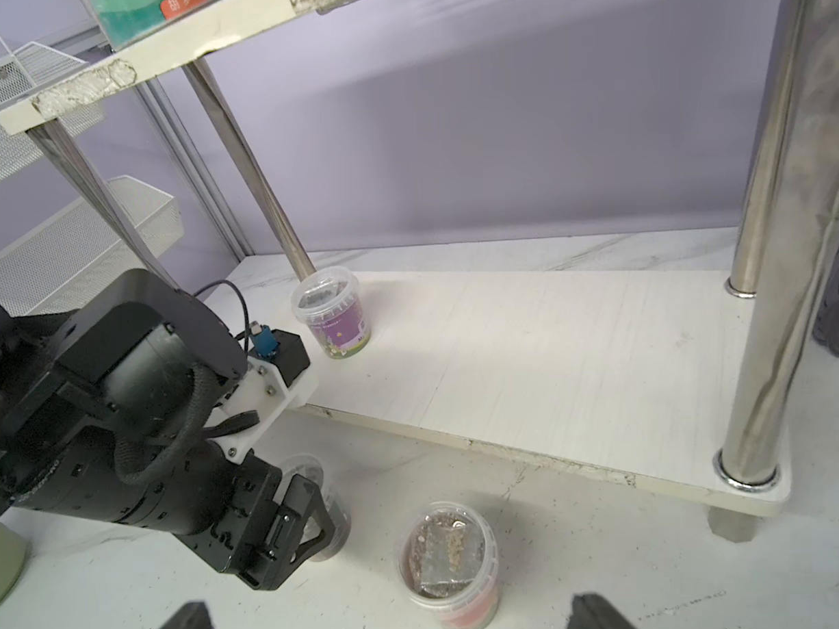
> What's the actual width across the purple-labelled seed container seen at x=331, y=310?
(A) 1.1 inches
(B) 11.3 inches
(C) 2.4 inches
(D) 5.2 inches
(C) 2.4 inches
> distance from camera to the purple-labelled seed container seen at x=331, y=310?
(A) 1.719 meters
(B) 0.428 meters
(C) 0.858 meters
(B) 0.428 meters
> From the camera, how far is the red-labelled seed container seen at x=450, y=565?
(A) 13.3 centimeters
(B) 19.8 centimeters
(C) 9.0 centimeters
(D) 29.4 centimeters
(D) 29.4 centimeters
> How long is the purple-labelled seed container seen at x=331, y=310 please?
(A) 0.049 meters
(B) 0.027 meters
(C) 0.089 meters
(C) 0.089 meters
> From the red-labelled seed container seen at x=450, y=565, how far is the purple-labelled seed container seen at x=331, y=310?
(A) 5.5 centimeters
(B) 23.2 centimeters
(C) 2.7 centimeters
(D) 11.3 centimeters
(B) 23.2 centimeters
